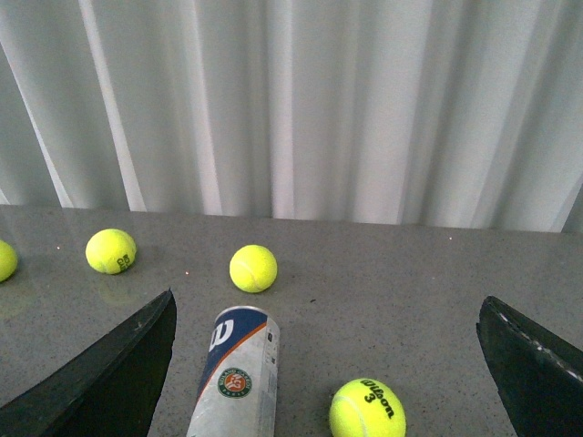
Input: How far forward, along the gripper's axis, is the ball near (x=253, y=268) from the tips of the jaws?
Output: 32.6 centimetres
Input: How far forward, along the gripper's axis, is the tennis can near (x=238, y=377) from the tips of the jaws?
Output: 13.8 centimetres
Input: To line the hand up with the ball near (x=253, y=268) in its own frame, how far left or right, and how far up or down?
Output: Left by 6.2 centimetres and down by 23.4 centimetres
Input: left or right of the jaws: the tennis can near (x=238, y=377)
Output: Left
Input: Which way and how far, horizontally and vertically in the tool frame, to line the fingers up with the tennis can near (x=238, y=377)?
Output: Left by 5.7 centimetres and down by 21.6 centimetres
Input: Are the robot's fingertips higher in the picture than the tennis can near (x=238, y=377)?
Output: Yes
